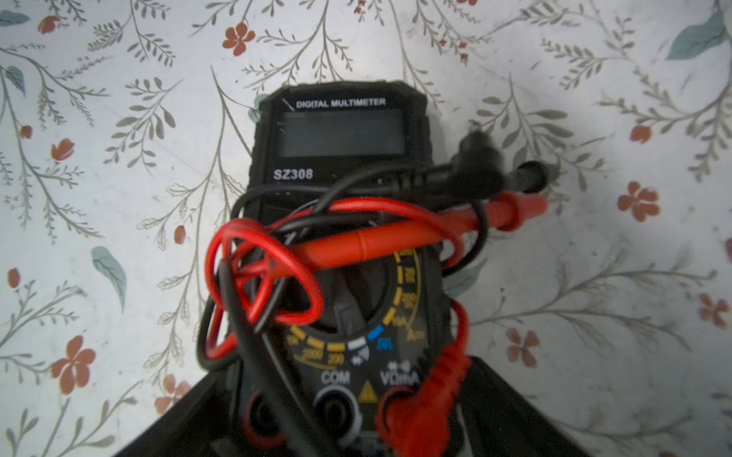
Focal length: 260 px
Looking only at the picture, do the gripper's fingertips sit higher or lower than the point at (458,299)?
lower

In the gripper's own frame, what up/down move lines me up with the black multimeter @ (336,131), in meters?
0.074 up

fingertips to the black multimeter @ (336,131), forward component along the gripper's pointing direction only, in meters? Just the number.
0.040

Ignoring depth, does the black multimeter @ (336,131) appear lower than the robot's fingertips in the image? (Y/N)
N

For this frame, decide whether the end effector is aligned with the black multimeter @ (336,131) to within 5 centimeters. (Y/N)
N

